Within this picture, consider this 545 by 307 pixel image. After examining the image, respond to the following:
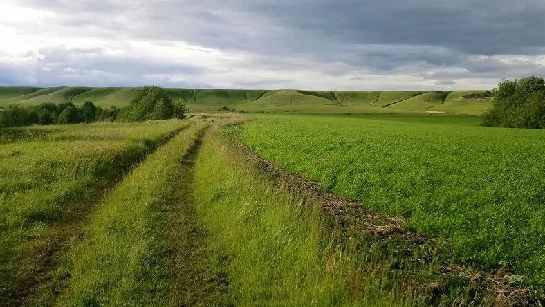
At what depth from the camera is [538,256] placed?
7344mm

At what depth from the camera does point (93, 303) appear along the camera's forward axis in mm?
5178

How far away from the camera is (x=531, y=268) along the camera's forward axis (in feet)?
23.6

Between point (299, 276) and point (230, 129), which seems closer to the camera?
point (299, 276)

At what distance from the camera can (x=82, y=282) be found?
594 centimetres

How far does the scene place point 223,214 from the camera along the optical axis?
976 centimetres

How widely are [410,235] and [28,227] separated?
892cm

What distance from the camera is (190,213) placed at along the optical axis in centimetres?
1025

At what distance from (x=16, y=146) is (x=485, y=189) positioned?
72.9 ft

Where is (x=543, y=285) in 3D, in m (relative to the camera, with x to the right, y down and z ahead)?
(4.65, 2.26, 6.53)

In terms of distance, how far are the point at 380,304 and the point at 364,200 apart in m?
6.42

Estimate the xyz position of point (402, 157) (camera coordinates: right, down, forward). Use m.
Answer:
(6.97, 0.17, 19.79)

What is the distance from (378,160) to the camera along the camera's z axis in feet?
60.4

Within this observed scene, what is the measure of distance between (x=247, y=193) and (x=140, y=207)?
3043 mm

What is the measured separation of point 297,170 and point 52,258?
10875 mm

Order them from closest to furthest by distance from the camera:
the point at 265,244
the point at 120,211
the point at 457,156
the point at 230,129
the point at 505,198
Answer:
the point at 265,244 < the point at 120,211 < the point at 505,198 < the point at 457,156 < the point at 230,129

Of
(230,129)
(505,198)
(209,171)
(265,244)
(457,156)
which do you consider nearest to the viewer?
(265,244)

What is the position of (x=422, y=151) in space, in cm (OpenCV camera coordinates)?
(945, -20, 2322)

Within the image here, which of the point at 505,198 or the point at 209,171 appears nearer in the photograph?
the point at 505,198

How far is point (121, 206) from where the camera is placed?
10.1 meters

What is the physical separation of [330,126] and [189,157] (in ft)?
102

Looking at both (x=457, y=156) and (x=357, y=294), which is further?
(x=457, y=156)

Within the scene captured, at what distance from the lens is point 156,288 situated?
5.95 meters
